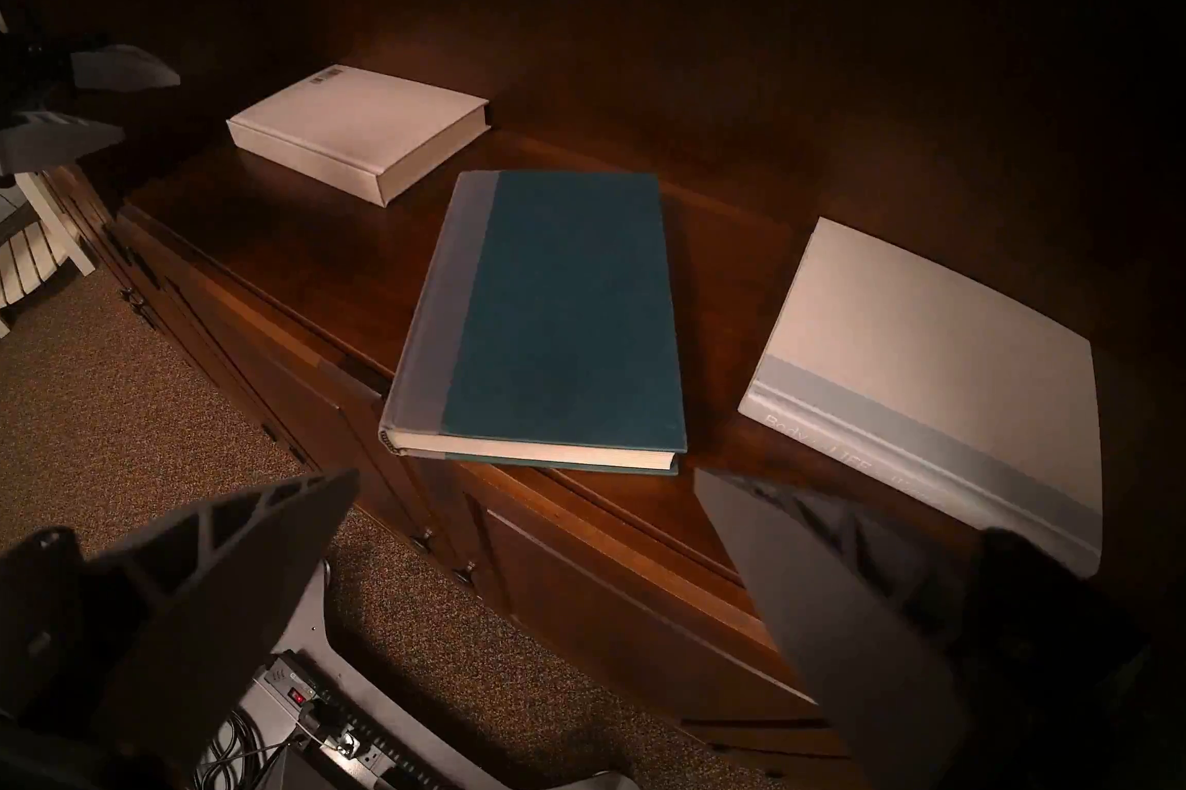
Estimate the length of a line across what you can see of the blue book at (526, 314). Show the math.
Actual size ≈ 15.9 cm
Opposite edges: (417, 307), (674, 325)
Size in pixels = √((674 − 417)² + (325 − 307)²) = 258 px
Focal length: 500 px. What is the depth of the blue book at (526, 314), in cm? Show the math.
Distance = focal length × actual size ÷ size in pixels = 500 × 15.9 ÷ 258 = 30.8 cm
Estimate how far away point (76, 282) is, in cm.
156.5
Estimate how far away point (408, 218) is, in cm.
42.0
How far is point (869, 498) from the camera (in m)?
0.253
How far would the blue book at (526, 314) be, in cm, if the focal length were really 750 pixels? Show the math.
Distance = focal length × actual size ÷ size in pixels = 750 × 15.9 ÷ 258 = 46.2 cm
